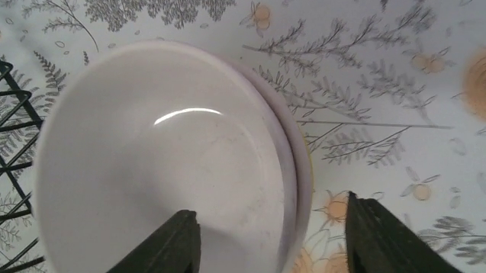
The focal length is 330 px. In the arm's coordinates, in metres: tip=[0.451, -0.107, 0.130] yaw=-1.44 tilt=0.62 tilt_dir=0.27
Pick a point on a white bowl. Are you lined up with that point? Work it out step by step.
White bowl: pixel (162, 140)
Spot straight below the gripper: (277, 217)
Offset right in the image ≈ -0.058 m
Offset up in the image ≈ 0.031 m
Image right, in the arm's axes = (cos(yaw), sin(yaw)) = (cos(-1.44), sin(-1.44)) = (0.130, -0.991)
Image up, in the arm's axes = (-sin(yaw), cos(yaw)) = (0.991, 0.130)
Move = offset right × image right + offset up × image up = -0.058 × (0.130, -0.991) + 0.031 × (0.991, 0.130) = (0.023, 0.062) m
New position = tip + move = (0.451, -0.107) + (0.023, 0.062) = (0.474, -0.045) m
Length of the move = √(0.023² + 0.062²) = 0.066 m
Lined up (within 0.02 m)? 0.066 ≥ 0.02, so no
